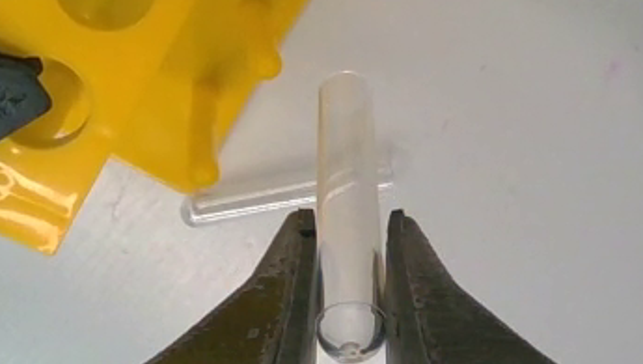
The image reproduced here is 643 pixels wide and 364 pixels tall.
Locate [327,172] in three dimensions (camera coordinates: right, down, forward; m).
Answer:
(0.001, -0.002, 0.164)

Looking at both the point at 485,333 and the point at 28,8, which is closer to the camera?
the point at 485,333

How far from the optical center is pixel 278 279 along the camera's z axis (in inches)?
4.26

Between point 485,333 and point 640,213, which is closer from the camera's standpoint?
point 485,333

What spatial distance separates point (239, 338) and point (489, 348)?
0.088ft

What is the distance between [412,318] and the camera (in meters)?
0.095

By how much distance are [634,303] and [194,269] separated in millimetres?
166

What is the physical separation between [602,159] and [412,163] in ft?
0.226

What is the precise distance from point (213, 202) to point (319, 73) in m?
0.061

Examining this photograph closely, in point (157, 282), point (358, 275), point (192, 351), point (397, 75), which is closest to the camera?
point (192, 351)

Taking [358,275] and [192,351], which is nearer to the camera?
[192,351]

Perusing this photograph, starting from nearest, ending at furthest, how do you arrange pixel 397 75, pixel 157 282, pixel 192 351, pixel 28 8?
pixel 192 351, pixel 28 8, pixel 397 75, pixel 157 282

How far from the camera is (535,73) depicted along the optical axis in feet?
0.914

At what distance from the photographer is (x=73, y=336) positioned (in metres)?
0.312

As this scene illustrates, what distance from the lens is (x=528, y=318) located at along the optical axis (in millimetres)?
305

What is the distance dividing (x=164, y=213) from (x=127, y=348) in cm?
5.7

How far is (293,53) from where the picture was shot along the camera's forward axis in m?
0.279

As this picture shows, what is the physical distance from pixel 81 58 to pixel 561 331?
0.209 m

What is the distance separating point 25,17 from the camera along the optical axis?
0.580ft

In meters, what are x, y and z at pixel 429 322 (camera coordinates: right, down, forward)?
(0.013, 0.016, 0.093)

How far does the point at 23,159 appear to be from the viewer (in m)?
0.194

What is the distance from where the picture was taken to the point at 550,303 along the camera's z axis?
0.303 m

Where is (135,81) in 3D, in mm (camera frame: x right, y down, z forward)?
(-43, -23, 187)
